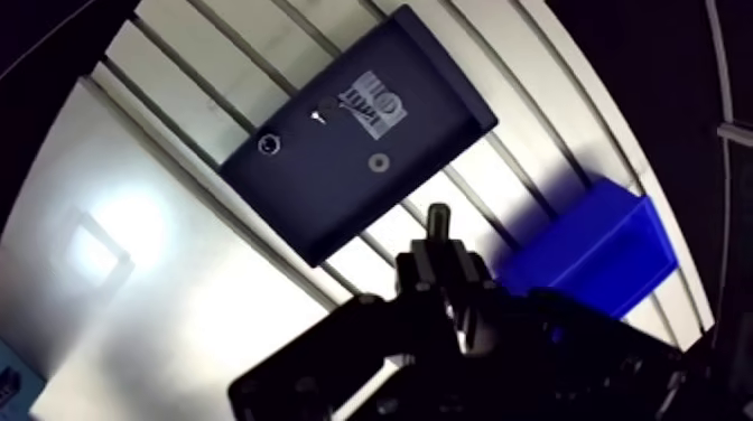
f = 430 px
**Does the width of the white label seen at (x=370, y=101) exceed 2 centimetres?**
Yes

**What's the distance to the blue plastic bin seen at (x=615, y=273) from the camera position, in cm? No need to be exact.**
40

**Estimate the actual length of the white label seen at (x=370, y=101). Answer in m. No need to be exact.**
0.05

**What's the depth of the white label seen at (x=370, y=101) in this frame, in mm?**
356

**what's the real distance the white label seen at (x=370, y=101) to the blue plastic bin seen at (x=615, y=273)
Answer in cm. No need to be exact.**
31

